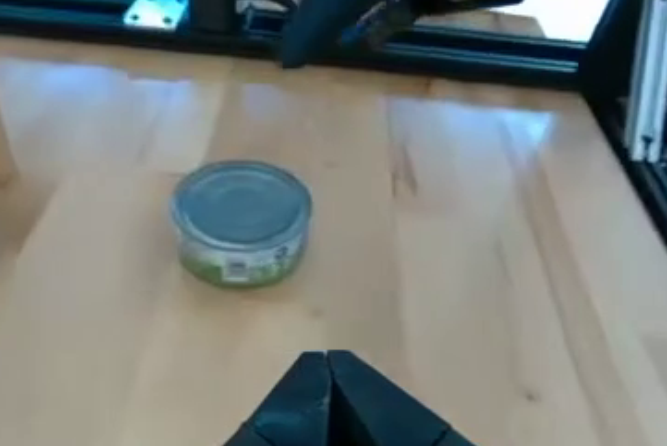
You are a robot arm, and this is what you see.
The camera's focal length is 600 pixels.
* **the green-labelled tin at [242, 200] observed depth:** 0.36 m.
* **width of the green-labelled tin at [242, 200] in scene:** 0.08 m.
